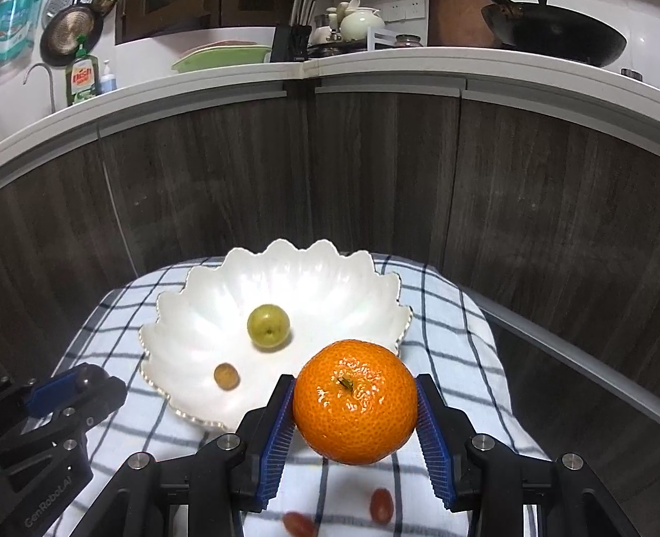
Q1. Find the distance between the surface at (x=154, y=180) and the camera. Measure in cm. Number only.
A1. 51.6

Q2. Find the distance between the surface at (x=227, y=48) and the camera. Measure in cm. Number only.
A2. 68.4

Q3. Find the distance between the surface at (x=327, y=188) and the camera. Measure in cm. Number only.
A3. 70.6

Q4. Find the distance between the surface at (x=561, y=160) and the camera. Measure in cm. Number only.
A4. 30.2

Q5. Find the distance between the surface at (x=118, y=310) and the camera. Measure in cm. Number only.
A5. 42.3

Q6. Find the distance between the surface at (x=279, y=439) and the camera. Measure in cm. Number only.
A6. 8.2

Q7. Judging from the image, how far is the surface at (x=118, y=310) from the surface at (x=227, y=48) in cm? Number only.
A7. 72.2

